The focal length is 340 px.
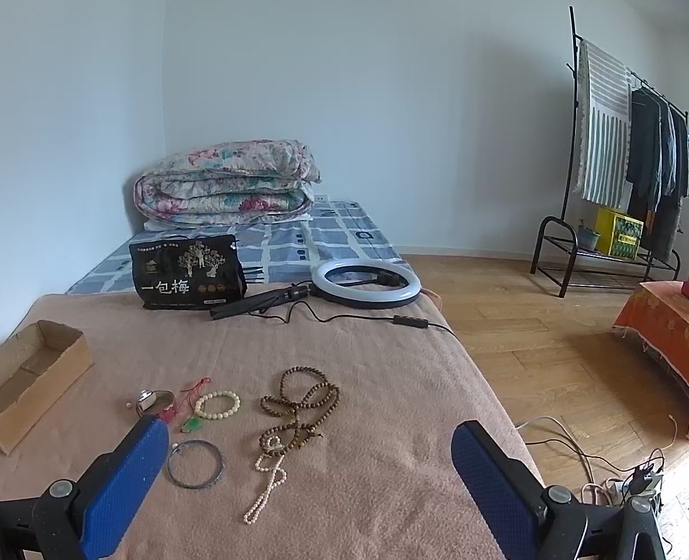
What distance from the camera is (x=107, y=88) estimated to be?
2.968ft

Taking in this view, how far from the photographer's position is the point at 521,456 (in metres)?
0.37

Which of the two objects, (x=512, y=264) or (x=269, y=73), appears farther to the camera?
(x=512, y=264)

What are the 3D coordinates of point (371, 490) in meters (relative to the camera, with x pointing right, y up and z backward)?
(0.036, -0.229, -0.325)

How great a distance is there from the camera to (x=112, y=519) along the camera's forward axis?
56 millimetres

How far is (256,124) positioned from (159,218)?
2.406ft

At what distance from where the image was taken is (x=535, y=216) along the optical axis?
79.30 inches

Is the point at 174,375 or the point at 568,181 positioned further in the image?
the point at 568,181

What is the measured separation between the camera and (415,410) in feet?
1.46

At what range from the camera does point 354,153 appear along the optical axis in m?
1.75

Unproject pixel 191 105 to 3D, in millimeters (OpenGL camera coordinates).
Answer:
(-764, 937, -1494)

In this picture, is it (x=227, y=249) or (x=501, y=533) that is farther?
(x=227, y=249)

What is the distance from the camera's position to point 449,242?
2.03m

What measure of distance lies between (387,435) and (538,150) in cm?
213.8

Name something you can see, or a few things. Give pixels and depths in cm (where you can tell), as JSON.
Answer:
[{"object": "ring light", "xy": [366, 277]}, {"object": "white pearl strand", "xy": [268, 480]}, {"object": "open cardboard box", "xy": [24, 385]}, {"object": "thin metal bangle", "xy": [194, 464]}, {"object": "black snack bag", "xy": [188, 274], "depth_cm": 64.0}, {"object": "red-strapped watch", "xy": [154, 402], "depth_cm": 41.8}]

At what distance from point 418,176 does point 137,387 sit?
175.4cm

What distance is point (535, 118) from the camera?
1.75 metres

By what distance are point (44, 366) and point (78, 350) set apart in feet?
0.36
